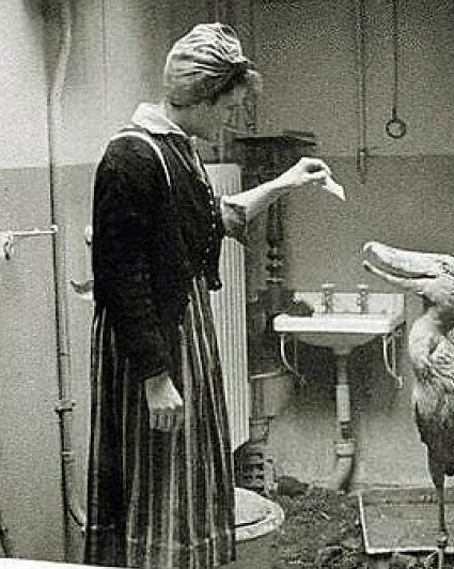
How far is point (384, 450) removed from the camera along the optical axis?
2.08 m

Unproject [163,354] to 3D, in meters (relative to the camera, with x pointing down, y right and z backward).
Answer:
(0.11, -0.10, -1.85)

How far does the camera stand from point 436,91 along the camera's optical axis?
202cm

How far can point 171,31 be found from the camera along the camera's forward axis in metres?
1.92

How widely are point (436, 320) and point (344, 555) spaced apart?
473 millimetres

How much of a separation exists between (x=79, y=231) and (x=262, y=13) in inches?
18.4

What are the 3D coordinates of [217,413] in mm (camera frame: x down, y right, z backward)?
(208, -16, -1954)

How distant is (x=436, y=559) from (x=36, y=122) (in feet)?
3.29

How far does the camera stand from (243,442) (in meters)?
2.05

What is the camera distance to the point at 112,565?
6.31 feet

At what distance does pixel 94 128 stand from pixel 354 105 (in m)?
0.44

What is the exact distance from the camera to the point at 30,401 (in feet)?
6.48

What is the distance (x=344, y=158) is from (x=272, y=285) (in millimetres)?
241

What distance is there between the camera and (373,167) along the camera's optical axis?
2003 mm

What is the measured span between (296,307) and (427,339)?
23 cm

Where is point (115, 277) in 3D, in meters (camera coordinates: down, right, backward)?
(-0.01, -0.16, -1.80)

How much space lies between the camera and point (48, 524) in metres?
1.97

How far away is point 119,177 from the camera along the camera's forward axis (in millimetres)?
1803
